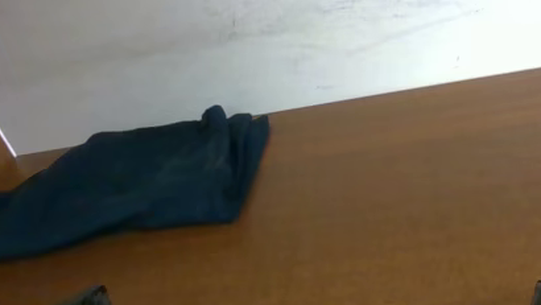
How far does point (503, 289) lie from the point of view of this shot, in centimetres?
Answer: 27.7 centimetres
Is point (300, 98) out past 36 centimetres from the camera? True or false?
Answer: true
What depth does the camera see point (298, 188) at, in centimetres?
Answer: 45.6 centimetres
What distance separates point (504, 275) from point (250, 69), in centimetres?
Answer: 44.4 centimetres
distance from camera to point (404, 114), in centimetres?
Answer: 54.1 centimetres
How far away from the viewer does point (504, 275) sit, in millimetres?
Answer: 287 millimetres
